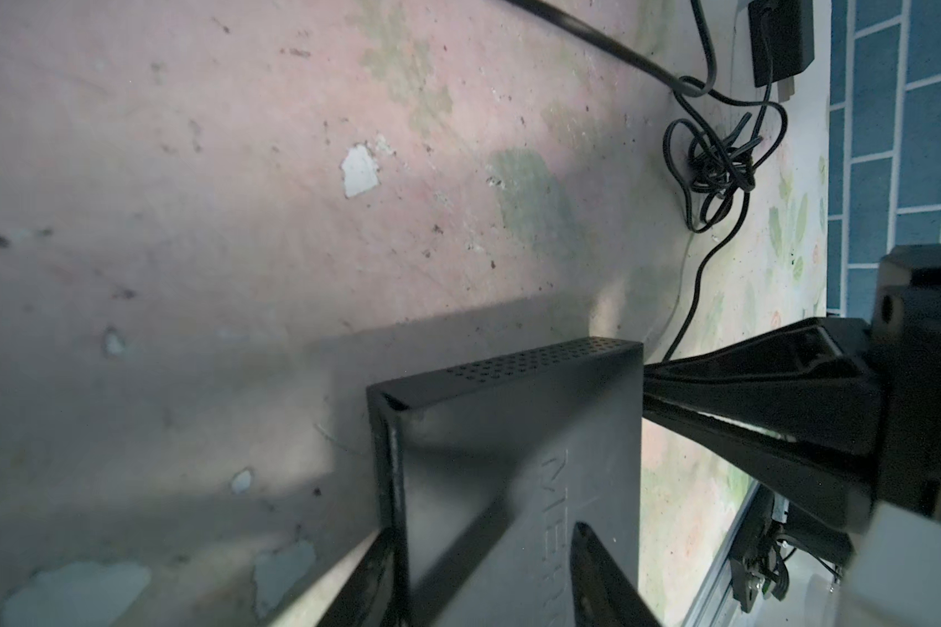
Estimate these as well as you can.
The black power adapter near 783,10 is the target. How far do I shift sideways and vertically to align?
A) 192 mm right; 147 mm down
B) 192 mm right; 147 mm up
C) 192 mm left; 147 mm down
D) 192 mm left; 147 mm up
B)
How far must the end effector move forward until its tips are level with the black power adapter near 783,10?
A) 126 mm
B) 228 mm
B)
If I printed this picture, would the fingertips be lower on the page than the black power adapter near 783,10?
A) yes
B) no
A)
